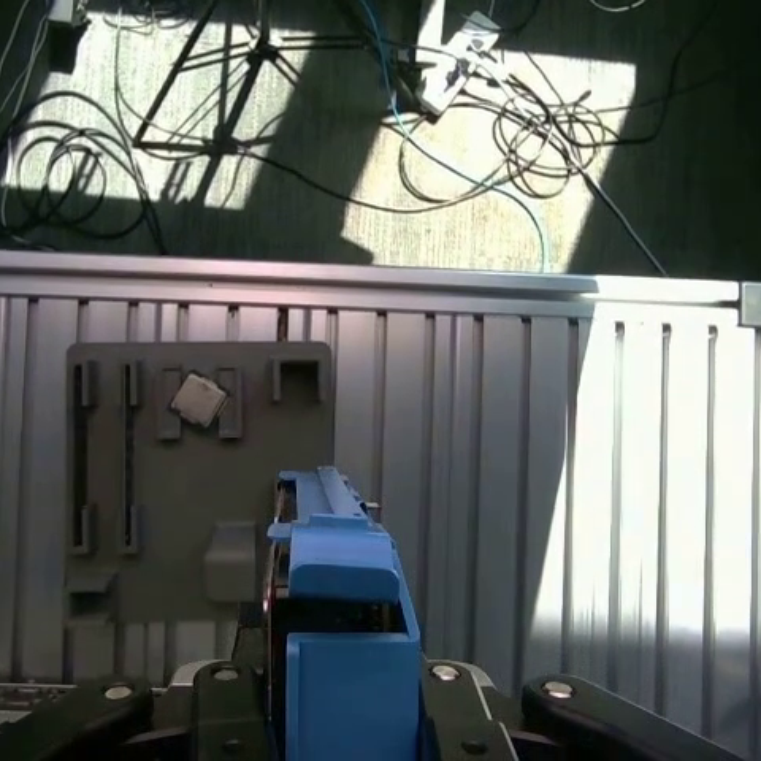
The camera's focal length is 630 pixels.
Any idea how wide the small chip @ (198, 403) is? 1.4 inches
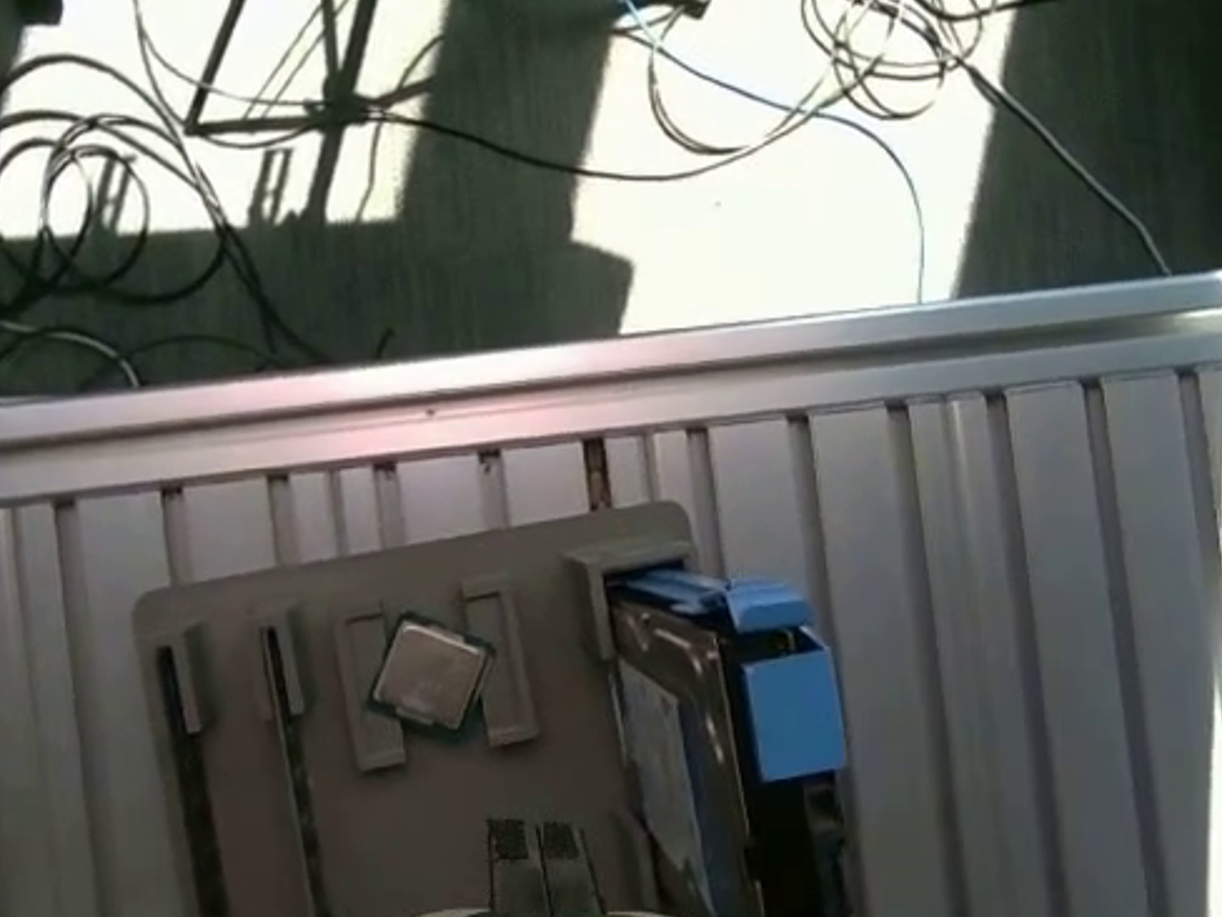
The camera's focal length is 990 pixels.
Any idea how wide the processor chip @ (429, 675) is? 1.4 inches
